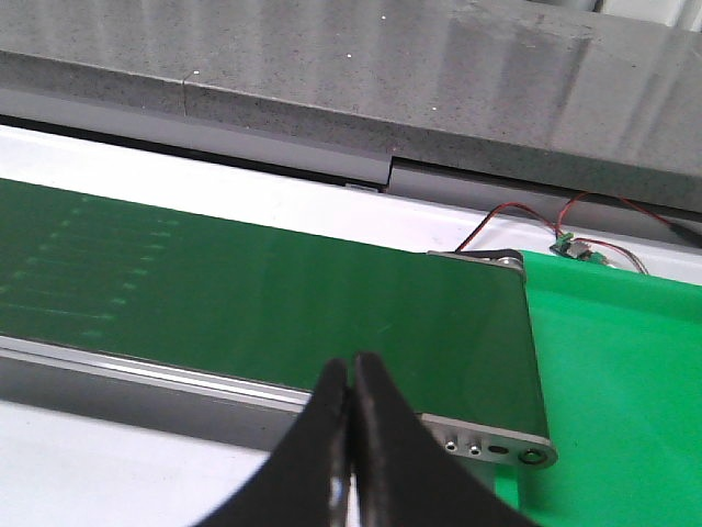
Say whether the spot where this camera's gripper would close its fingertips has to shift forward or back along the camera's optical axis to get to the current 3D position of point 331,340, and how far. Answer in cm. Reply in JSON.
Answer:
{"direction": "forward", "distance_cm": 22.9}

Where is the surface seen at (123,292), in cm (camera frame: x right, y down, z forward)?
(-14.7, 2.7, 35.6)

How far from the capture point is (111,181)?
56.0 cm

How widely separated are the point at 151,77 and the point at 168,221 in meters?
0.212

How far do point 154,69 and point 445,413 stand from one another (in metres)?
0.458

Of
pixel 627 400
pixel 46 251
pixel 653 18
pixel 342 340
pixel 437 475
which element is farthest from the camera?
pixel 653 18

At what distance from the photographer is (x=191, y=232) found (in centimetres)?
41.0

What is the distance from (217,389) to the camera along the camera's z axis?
318 mm

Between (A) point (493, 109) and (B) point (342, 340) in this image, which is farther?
(A) point (493, 109)

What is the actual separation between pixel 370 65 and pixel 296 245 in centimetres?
33.4

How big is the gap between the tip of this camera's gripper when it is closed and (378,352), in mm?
228

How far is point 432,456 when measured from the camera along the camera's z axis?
7.5 cm

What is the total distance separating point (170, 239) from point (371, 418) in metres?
0.344

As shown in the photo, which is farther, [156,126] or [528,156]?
[156,126]

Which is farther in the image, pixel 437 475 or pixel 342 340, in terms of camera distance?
pixel 342 340

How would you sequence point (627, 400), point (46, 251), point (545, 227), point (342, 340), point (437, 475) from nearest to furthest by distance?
point (437, 475)
point (342, 340)
point (46, 251)
point (627, 400)
point (545, 227)

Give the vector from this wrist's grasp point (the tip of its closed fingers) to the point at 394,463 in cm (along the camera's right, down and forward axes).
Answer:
(0.3, -0.3, -4.3)

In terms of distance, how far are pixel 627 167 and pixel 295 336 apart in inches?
15.17

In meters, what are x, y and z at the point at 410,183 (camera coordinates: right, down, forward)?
(0.070, -0.074, 0.599)

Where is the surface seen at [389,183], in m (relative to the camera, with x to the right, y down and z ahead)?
(0.048, -0.075, 0.605)

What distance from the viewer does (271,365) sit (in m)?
0.325

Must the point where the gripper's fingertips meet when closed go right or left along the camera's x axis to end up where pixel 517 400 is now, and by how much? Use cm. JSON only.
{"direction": "right", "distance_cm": 9.8}

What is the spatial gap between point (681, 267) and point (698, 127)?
18.2 cm

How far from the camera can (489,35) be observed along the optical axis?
2.663ft

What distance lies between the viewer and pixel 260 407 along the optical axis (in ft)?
1.056

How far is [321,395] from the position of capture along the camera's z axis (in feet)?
0.306

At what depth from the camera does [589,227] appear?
59.7 centimetres
